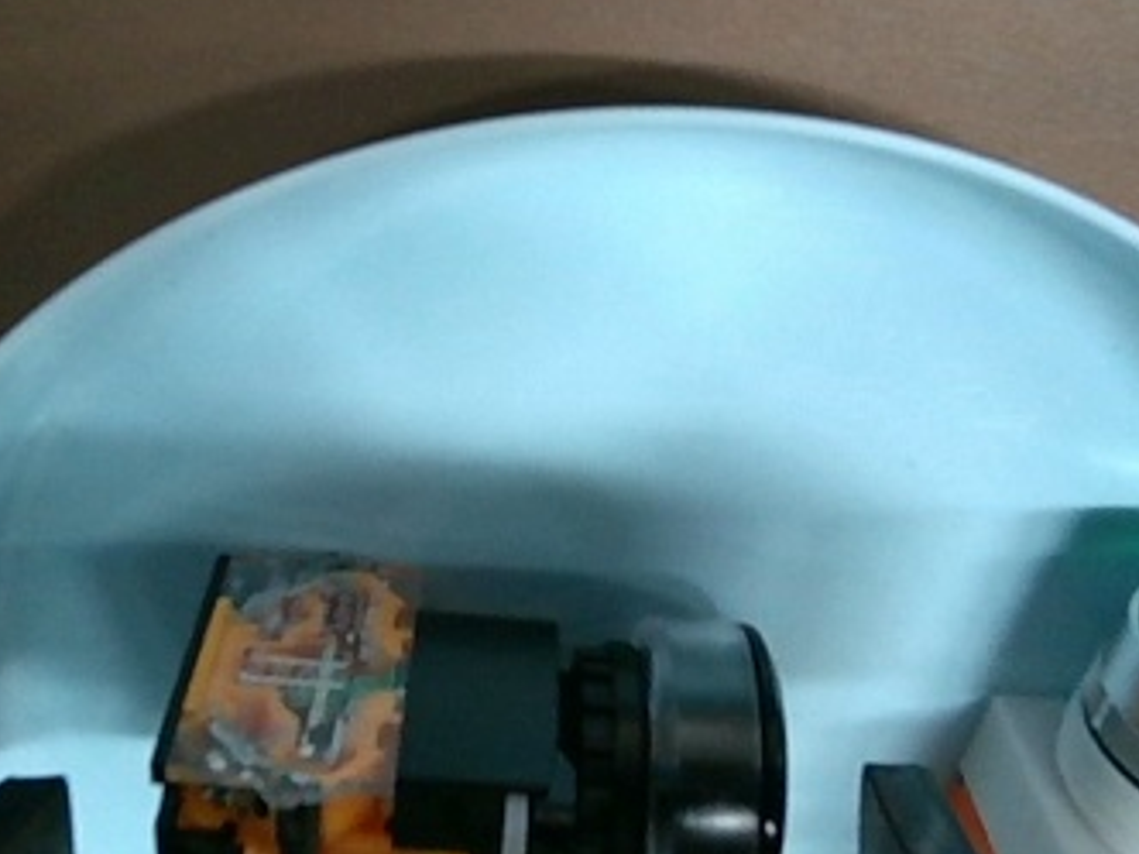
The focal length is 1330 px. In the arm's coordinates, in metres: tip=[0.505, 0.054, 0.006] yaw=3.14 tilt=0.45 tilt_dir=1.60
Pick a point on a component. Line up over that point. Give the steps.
Component: pixel (368, 745)
Where the gripper would land: (476, 798)
Error right in the picture ≈ -0.010 m
Error up in the picture ≈ 0.024 m
Picture right, in the arm's axes = (cos(yaw), sin(yaw)) = (cos(3.14), sin(3.14)) = (-1.000, 0.002)
Picture up, in the arm's axes = (-sin(yaw), cos(yaw)) = (-0.002, -1.000)
Move = error right × picture right + error up × picture up = -0.010 × (-1.000, 0.002) + 0.024 × (-0.002, -1.000) = (0.010, -0.024) m
Target = tip + move = (0.505, 0.054) + (0.010, -0.024) = (0.515, 0.030) m
Distance to move = √(0.010² + (-0.024)²) = 0.026 m
Lined up before moving (within 0.02 m)? 0.026 ≥ 0.02, so no
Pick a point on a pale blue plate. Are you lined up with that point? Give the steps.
Pale blue plate: pixel (859, 392)
Where the gripper would land: (476, 798)
Error right in the picture ≈ 0.046 m
Error up in the picture ≈ 0.048 m
Picture right, in the arm's axes = (cos(yaw), sin(yaw)) = (cos(3.14), sin(3.14)) = (-1.000, 0.002)
Picture up, in the arm's axes = (-sin(yaw), cos(yaw)) = (-0.002, -1.000)
Move = error right × picture right + error up × picture up = 0.046 × (-1.000, 0.002) + 0.048 × (-0.002, -1.000) = (-0.046, -0.048) m
Target = tip + move = (0.505, 0.054) + (-0.046, -0.048) = (0.459, 0.006) m
Distance to move = √((-0.046)² + (-0.048)²) = 0.066 m
Lined up (within 0.02 m)? 0.066 ≥ 0.02, so no
